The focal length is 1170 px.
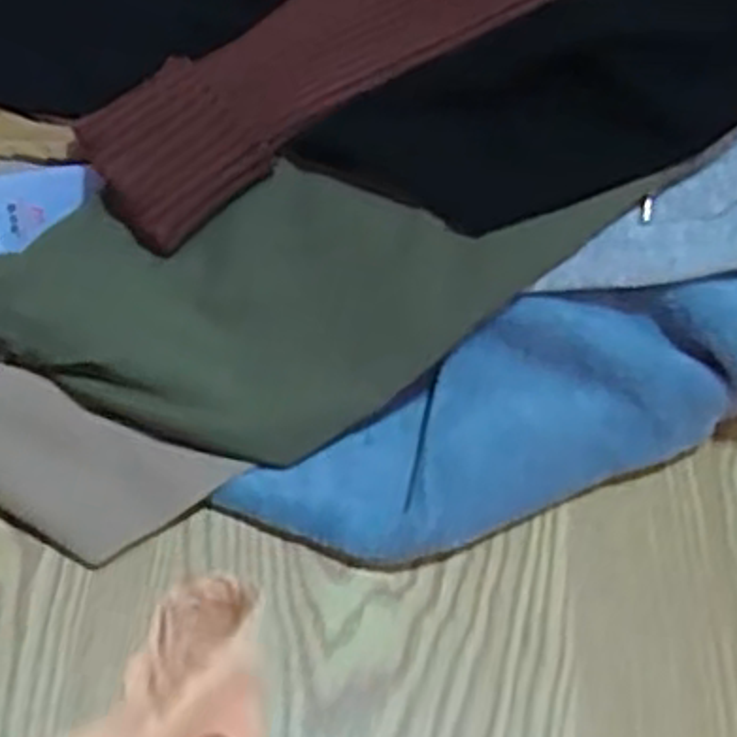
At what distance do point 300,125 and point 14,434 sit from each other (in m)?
0.20

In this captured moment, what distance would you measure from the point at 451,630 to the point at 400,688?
36mm

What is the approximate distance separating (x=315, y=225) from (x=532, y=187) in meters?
0.10

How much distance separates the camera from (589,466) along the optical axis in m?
0.56

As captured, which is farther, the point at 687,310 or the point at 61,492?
the point at 687,310

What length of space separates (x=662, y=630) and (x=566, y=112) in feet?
0.78

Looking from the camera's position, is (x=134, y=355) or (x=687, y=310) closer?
(x=134, y=355)

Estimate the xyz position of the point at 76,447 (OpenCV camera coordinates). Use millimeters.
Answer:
(-127, 35, 503)

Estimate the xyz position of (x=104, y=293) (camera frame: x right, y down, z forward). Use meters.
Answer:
(-0.119, -0.034, 0.517)

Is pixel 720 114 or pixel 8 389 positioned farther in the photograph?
pixel 720 114

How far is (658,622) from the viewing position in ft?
1.75

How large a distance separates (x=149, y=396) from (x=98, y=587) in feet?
0.27

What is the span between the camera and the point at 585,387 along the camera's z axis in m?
0.56

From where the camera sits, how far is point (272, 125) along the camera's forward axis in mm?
545

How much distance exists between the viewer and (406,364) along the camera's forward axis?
547 millimetres

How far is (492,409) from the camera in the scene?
545mm

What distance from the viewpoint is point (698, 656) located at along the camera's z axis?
53.0 centimetres

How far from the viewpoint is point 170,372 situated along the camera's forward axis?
515 millimetres

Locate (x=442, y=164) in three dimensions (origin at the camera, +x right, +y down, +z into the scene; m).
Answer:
(0.035, -0.097, 0.556)

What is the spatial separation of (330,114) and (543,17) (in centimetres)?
11.9

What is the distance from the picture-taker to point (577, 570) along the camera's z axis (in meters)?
0.54
